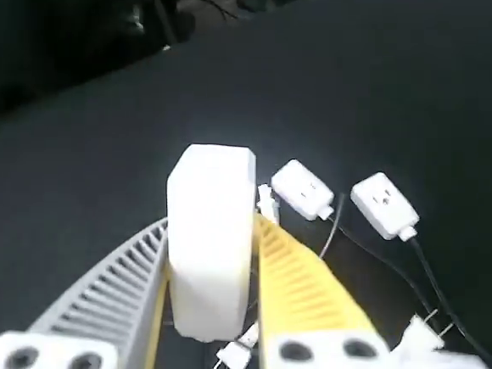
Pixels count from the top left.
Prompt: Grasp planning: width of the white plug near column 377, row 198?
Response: Just about 3.3 centimetres.

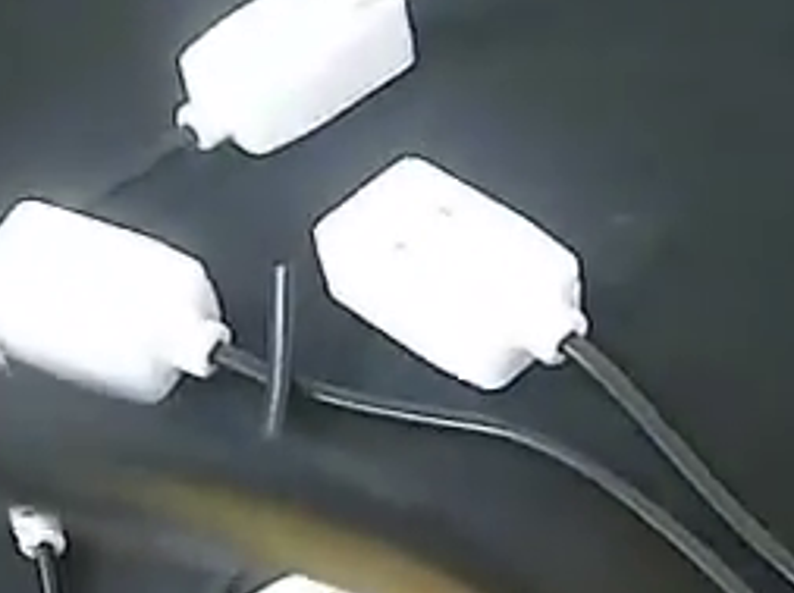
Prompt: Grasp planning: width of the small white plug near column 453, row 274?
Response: Just about 3.4 centimetres.

